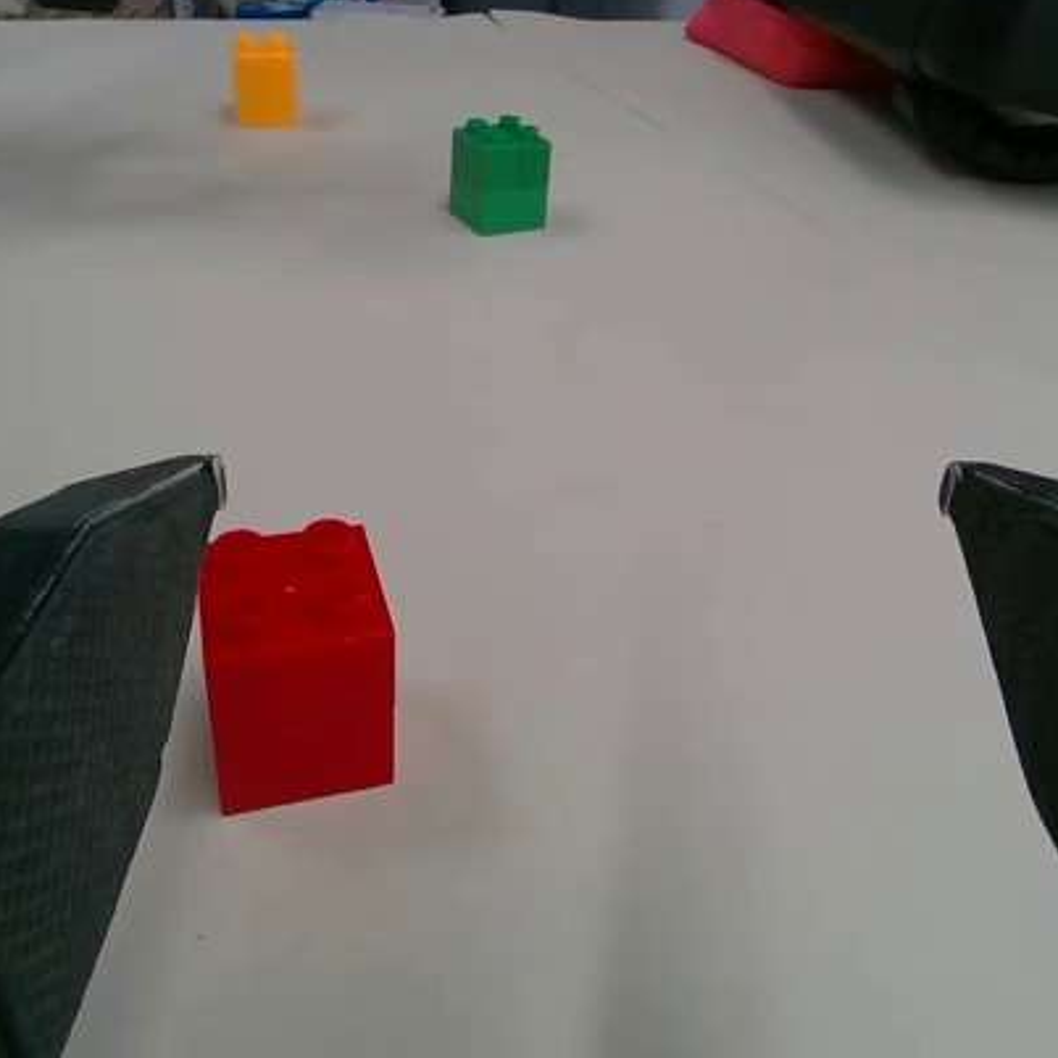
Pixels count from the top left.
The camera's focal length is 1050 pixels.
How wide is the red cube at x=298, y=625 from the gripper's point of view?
2.9 centimetres
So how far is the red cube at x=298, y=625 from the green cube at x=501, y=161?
27.6 centimetres
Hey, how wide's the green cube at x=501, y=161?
3.8 centimetres
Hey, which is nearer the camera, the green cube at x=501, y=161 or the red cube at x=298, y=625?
the red cube
